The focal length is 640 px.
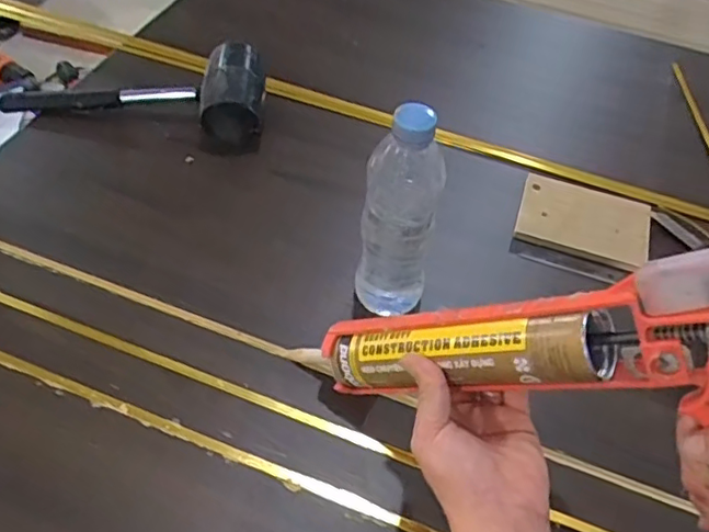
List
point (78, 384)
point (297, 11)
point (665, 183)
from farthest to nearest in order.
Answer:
point (297, 11) → point (665, 183) → point (78, 384)

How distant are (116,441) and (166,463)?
46mm

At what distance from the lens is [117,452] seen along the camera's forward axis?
51.0 centimetres

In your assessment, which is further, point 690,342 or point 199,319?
point 199,319

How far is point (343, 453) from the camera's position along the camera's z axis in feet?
1.704

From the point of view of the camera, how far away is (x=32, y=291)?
603mm

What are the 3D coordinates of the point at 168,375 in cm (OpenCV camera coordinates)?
(-16.0, 9.4, 55.6)

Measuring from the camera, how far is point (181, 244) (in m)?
0.643

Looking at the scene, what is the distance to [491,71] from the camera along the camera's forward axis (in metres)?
0.851

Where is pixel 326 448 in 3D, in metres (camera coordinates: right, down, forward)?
(-0.023, 0.147, 0.523)

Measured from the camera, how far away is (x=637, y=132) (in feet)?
2.575

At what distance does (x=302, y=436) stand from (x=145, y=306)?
0.194m

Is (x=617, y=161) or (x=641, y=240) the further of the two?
(x=617, y=161)

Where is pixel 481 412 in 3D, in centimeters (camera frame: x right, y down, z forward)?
(9.3, 10.8, 47.0)

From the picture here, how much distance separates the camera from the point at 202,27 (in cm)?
91.1

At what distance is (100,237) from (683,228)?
2.023ft

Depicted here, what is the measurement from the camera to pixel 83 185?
0.681m

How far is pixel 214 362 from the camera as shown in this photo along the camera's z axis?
56.6 cm

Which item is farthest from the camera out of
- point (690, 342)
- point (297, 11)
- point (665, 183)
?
point (297, 11)

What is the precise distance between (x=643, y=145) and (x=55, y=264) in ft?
2.206

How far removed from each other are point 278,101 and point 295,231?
0.221 m

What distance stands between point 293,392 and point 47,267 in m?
0.271

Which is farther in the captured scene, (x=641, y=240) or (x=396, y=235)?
(x=641, y=240)
